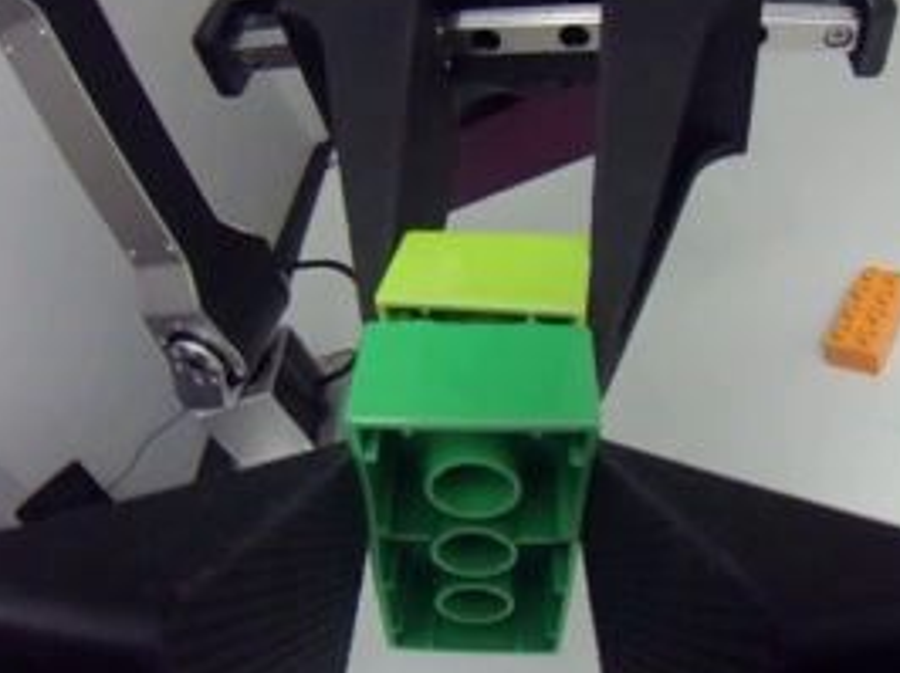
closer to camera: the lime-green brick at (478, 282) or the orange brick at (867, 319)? the lime-green brick
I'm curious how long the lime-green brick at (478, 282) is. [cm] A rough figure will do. 3 cm
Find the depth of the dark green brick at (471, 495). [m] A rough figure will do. 0.11 m
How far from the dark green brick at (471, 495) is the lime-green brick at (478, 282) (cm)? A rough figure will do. 3 cm
